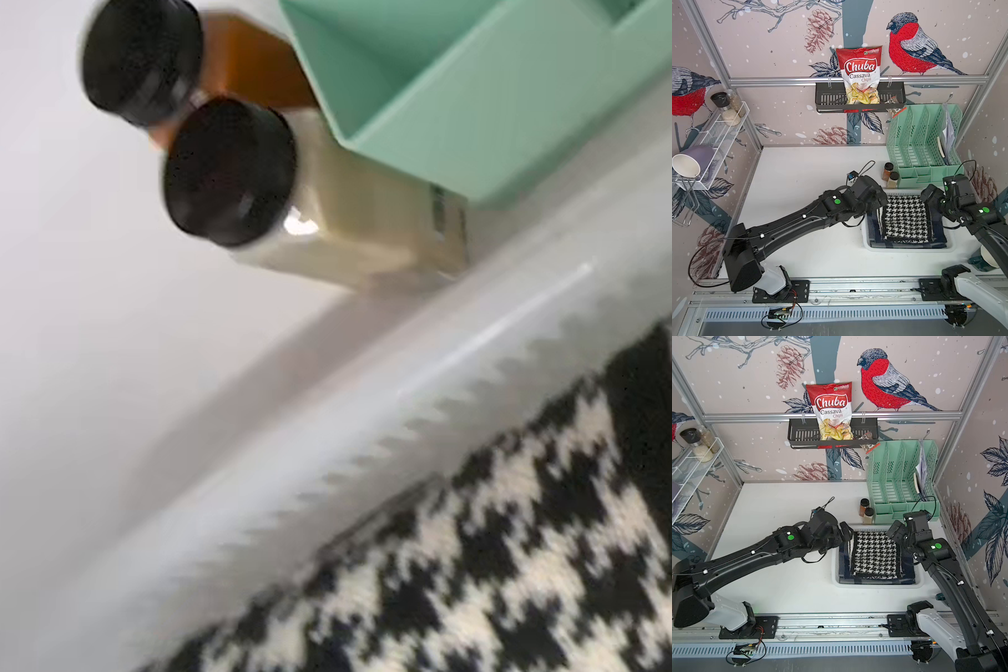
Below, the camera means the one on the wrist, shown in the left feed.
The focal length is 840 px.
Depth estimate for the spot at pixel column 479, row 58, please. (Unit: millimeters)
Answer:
about 251 millimeters
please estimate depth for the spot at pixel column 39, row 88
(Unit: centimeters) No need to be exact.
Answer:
about 52 centimeters
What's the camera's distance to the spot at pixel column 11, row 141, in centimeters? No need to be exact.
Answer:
about 53 centimeters
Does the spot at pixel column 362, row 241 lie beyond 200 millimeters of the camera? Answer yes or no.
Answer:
yes
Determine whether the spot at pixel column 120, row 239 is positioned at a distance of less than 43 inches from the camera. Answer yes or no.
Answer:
yes
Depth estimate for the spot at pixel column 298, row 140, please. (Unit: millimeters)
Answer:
about 275 millimeters
